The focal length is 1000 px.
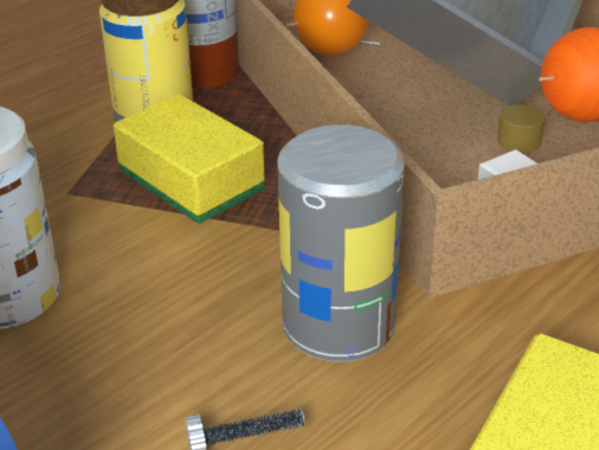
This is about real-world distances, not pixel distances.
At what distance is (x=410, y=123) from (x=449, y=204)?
206 millimetres

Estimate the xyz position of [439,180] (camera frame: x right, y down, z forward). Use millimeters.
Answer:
(98, -31, 713)

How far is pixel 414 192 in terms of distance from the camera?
599mm

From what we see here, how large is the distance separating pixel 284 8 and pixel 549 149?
0.302 m

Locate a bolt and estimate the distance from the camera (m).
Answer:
[237, 430], 0.515 m

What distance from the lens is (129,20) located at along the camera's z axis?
70.3 centimetres

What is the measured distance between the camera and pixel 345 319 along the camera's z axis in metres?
0.550

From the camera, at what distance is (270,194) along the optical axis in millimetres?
706

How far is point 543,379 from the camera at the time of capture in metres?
0.514

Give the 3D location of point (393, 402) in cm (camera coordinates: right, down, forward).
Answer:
(5.1, 9.6, 55.1)

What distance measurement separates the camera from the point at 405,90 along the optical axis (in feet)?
2.675

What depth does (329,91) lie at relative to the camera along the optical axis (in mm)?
684

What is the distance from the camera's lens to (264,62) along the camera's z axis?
2.613 feet

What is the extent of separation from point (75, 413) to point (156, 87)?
0.279 m
